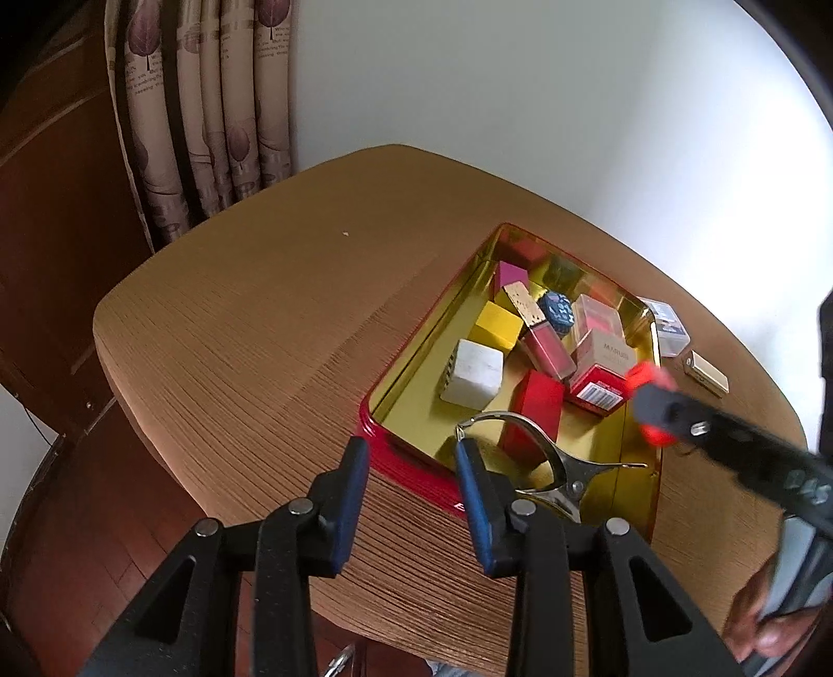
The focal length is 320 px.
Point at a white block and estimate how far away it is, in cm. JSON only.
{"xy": [472, 377], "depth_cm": 17.4}
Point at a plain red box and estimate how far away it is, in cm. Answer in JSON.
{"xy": [539, 396], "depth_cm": 19.3}
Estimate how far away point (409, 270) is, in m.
0.274
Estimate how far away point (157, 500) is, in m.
0.555
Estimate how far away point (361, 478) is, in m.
0.093
